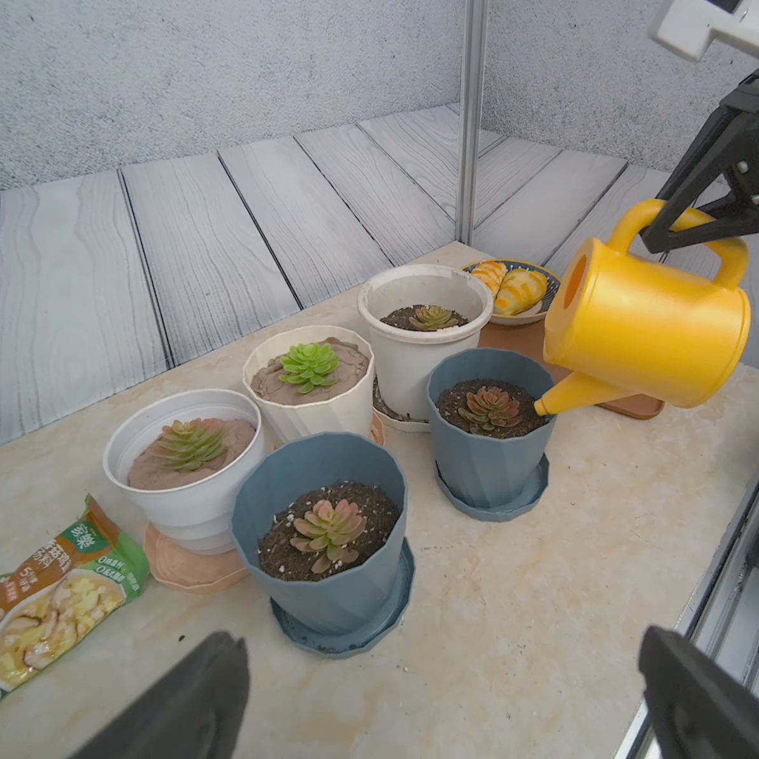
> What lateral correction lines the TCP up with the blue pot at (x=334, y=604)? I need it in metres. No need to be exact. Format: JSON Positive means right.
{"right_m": -0.07}
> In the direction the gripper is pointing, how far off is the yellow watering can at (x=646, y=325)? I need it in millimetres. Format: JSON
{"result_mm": 227}
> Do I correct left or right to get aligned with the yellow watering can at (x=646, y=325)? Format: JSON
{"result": "right"}
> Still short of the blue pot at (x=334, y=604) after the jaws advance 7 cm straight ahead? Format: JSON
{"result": true}
